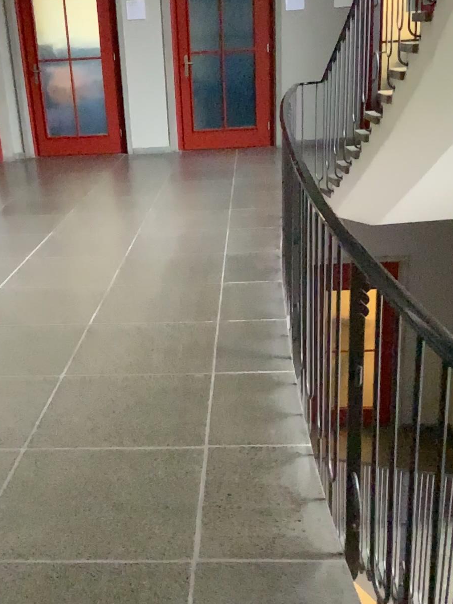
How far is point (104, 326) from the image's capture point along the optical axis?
413 cm

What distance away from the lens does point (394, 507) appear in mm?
1918

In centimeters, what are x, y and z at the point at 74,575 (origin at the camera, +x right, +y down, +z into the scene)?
(-43, 78, 223)

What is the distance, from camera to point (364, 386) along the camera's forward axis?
192 centimetres

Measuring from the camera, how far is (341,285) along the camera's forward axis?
2.41 meters

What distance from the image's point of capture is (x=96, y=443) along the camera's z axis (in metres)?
2.97

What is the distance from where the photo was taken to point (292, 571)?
2235mm

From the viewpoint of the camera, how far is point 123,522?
248cm

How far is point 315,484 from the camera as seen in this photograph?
8.71ft

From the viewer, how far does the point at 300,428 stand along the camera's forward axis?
305cm

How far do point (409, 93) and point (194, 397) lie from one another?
7.88ft

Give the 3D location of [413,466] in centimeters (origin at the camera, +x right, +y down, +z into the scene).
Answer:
(43, 37, 183)

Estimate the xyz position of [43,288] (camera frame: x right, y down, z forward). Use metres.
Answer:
(-1.09, -0.08, 4.74)
